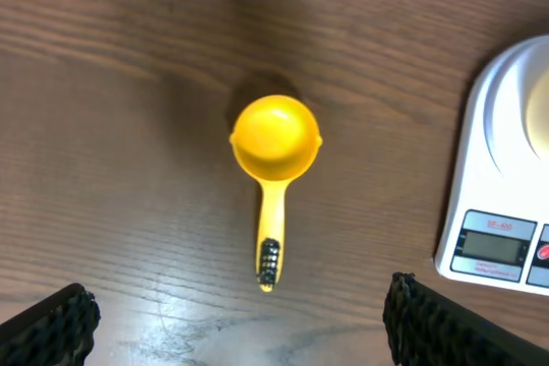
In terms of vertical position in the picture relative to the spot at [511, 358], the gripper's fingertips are further up.
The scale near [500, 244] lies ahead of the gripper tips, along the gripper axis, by 6.1 in.
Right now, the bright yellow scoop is 7.3 in from the gripper tips.
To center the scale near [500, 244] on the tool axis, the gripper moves 8.6 in right and 3.7 in down.
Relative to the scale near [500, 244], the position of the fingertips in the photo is lower.
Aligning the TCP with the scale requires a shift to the right.
